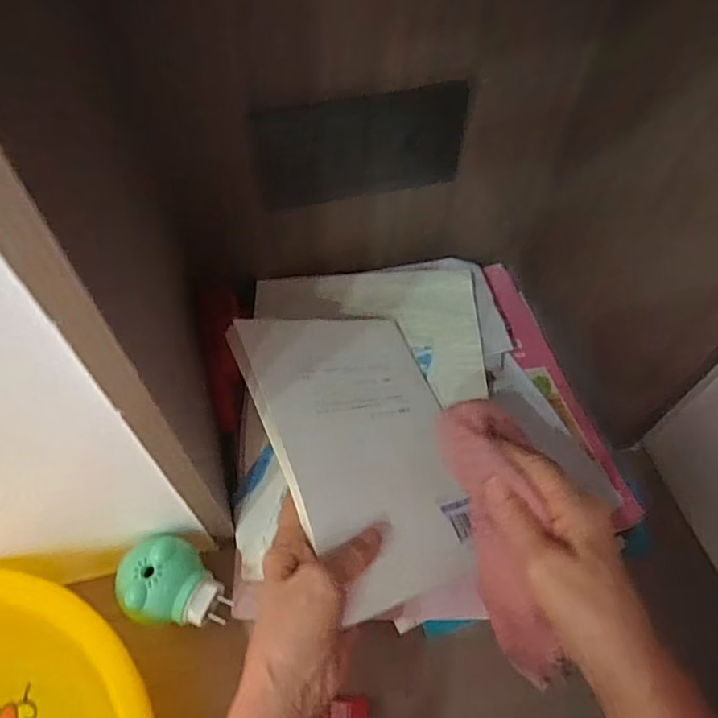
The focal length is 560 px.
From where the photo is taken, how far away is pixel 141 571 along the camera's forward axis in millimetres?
378

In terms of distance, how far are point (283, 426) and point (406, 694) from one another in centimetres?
22.7

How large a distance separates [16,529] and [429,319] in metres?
0.630

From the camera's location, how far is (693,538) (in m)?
0.481

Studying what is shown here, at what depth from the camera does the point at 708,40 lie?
0.338 metres

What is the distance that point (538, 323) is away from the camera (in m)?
0.600

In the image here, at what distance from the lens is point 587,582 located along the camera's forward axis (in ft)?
0.951

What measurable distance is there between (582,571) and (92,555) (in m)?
0.350

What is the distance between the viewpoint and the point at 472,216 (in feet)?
1.837

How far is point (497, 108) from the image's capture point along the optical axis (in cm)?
48.3

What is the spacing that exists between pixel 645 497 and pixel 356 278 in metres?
0.336

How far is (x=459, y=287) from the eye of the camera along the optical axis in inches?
21.27

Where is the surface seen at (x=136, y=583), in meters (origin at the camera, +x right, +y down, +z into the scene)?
(-0.148, 0.150, 0.373)

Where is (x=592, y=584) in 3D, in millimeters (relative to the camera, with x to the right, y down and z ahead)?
(121, 117, 289)

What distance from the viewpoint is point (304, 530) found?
345 mm

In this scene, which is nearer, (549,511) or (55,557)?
(549,511)

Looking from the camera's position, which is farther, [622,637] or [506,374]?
[506,374]

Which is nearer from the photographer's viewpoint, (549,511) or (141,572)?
(549,511)

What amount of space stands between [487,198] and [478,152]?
0.049m

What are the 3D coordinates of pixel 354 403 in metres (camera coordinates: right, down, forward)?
(-0.003, 0.034, 0.423)

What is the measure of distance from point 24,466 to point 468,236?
66.4cm

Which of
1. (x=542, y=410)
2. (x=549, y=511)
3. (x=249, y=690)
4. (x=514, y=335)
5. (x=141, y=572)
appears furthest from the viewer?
(x=514, y=335)

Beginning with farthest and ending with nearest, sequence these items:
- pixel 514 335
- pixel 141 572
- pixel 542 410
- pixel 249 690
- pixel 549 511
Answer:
pixel 514 335, pixel 542 410, pixel 141 572, pixel 549 511, pixel 249 690
